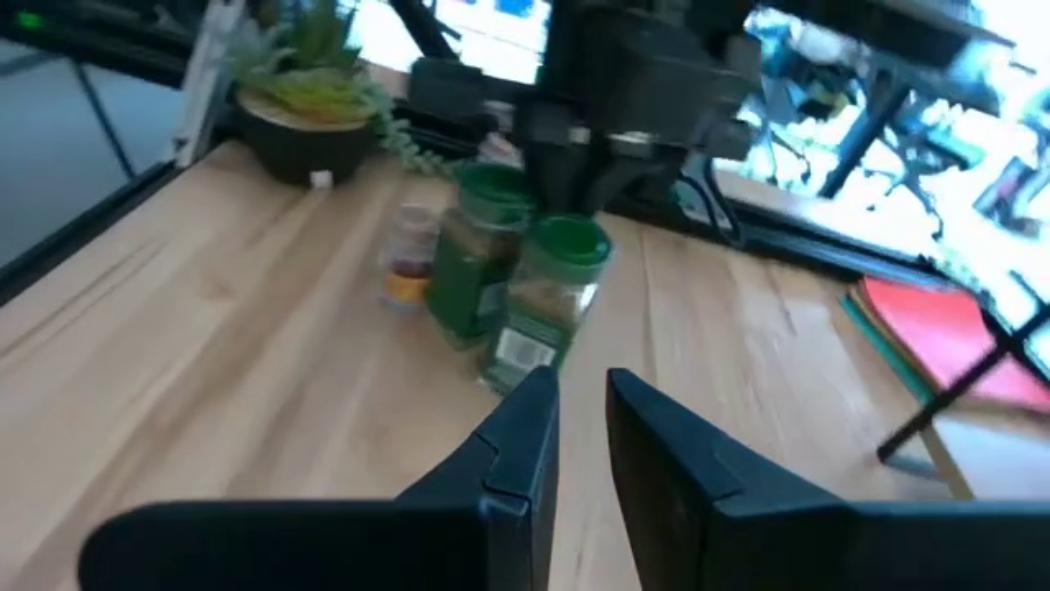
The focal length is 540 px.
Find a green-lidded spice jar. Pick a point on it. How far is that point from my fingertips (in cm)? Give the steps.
Where the fingertips would meet: at (586, 389), depth ≈ 10.9 cm
Green-lidded spice jar: at (566, 251), depth ≈ 24.7 cm
Ahead = object depth − fingertip depth = 24.7 − 10.9 = 13.8 cm
Right of the fingertips ≈ 0.4 cm
Down from the fingertips ≈ -4.0 cm
Total distance = √(ahead² + right² + down²) = √(13.8² + 0.4² + (-4.0)²) = 14.4 cm
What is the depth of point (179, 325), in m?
0.289
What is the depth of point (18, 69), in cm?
42.9
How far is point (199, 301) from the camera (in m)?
0.304
